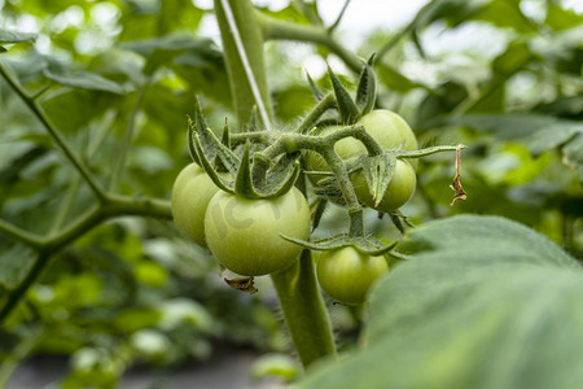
The longest measurement of the green sepal near 343,243 is around 4.1 cm.
A grasp on the leaf stem near 306,35 requires a jaw opening of about 0.8 cm.
From the image, the width of the tomato stem near 305,310 is estimated at 1.9 cm.
A straight line from the green sepal near 343,243 to the unripe tomato cluster near 292,217 would be 2.1 cm long.
